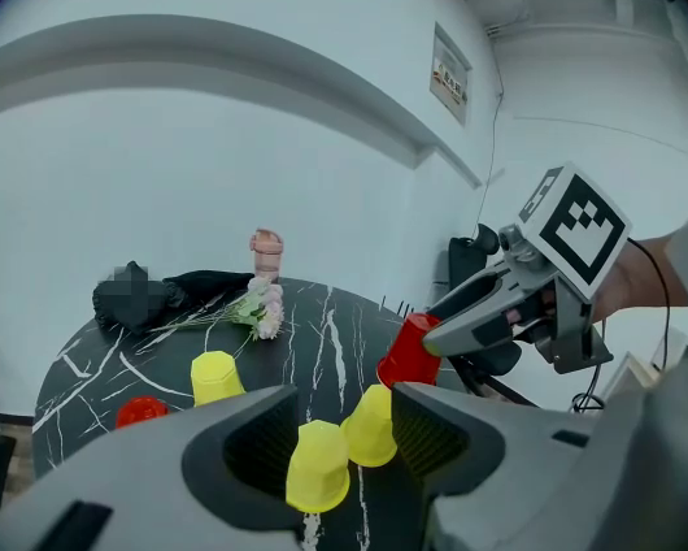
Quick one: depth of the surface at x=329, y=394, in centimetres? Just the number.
25.6
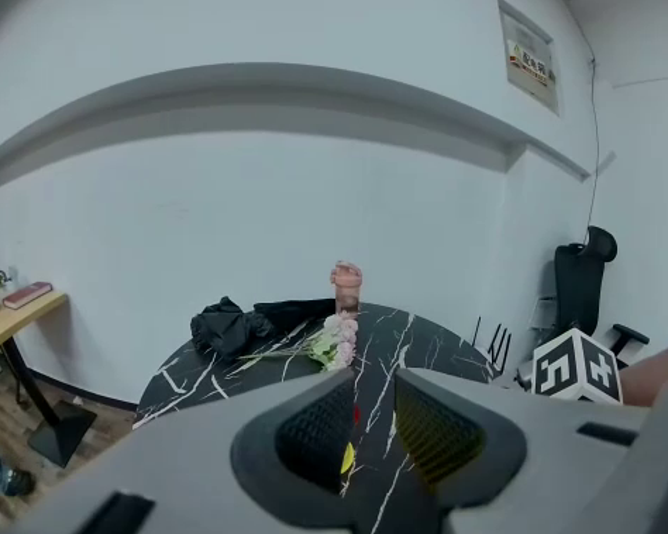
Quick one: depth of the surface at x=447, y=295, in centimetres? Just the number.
89.0
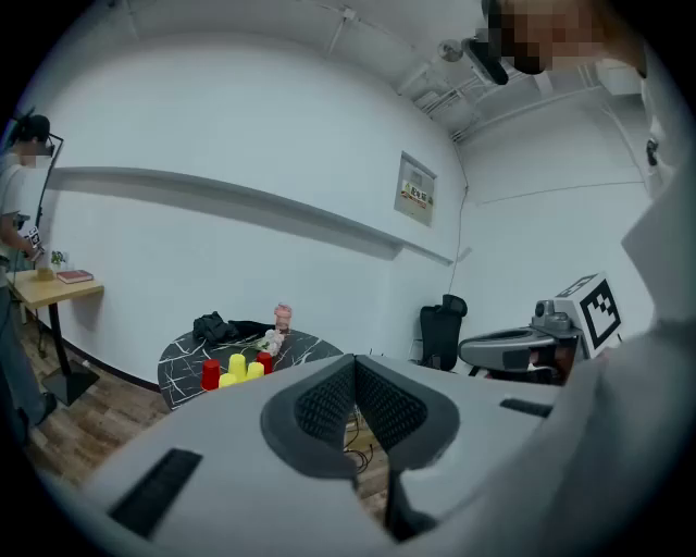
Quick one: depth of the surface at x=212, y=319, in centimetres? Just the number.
61.7
